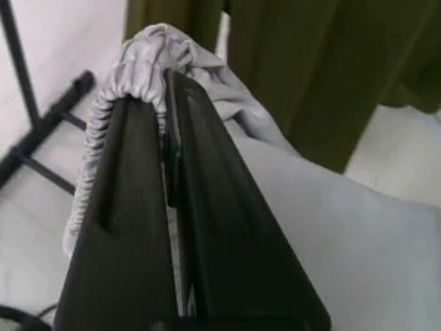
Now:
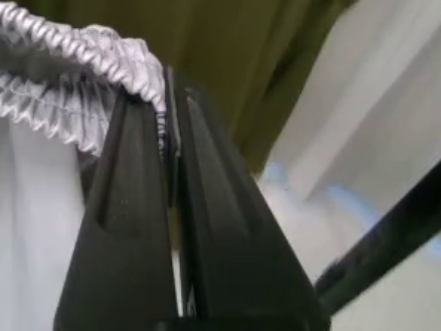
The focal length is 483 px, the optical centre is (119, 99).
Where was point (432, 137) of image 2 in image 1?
out of view
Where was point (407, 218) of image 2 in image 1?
out of view
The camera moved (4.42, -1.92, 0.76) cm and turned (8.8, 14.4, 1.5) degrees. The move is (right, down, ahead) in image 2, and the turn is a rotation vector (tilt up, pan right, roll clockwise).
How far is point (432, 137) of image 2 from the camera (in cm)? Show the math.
Same point in image 1: out of view, so can't triangulate
Depth ≈ 103.6 cm
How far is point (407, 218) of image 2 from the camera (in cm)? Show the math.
Same point in image 1: out of view, so can't triangulate
Depth ≈ 43.1 cm
